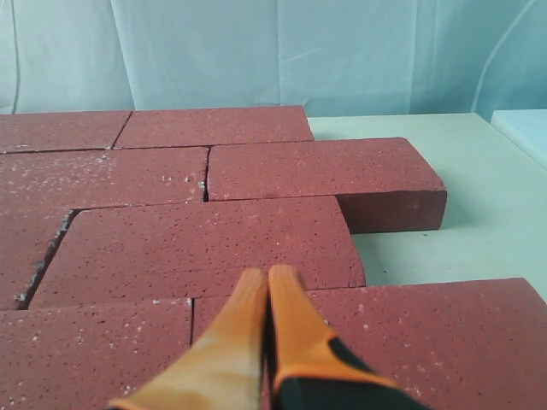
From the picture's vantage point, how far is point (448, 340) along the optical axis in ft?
0.857

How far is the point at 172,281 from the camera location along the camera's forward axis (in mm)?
312

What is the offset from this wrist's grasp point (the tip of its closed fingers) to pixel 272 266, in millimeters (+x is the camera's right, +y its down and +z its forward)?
(1, 29, 205)

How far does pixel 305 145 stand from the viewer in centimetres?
49.4

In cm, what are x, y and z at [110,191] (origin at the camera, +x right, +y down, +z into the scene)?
(-15.7, 0.5, 41.4)

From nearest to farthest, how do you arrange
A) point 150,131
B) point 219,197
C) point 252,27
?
point 219,197 → point 150,131 → point 252,27

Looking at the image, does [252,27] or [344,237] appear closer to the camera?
[344,237]

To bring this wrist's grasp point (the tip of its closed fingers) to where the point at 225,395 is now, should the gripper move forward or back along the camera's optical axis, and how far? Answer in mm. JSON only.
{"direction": "back", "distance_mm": 59}

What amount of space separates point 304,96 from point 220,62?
149 mm

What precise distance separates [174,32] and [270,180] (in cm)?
35.9

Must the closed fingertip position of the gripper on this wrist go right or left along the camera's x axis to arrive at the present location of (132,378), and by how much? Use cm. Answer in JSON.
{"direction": "left", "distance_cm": 7.8}

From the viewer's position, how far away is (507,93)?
694 mm

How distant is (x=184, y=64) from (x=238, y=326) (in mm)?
654

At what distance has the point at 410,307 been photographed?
0.928 feet

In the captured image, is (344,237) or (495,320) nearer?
(495,320)

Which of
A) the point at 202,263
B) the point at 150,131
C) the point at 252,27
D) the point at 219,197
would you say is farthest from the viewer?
the point at 252,27

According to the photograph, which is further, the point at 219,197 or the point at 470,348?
the point at 219,197

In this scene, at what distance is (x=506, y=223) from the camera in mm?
450

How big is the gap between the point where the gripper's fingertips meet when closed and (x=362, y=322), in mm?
173

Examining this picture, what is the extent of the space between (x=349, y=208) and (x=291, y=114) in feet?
0.668

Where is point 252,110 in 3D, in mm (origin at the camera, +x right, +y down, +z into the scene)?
(-27, -106, 587)

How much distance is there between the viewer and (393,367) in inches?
9.69

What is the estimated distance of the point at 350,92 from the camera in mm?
697

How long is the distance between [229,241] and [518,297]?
0.213m

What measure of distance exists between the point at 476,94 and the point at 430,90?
7.6 centimetres

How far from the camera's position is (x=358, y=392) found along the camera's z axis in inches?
2.50

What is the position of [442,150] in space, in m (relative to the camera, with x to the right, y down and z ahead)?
(0.238, -0.050, 0.591)
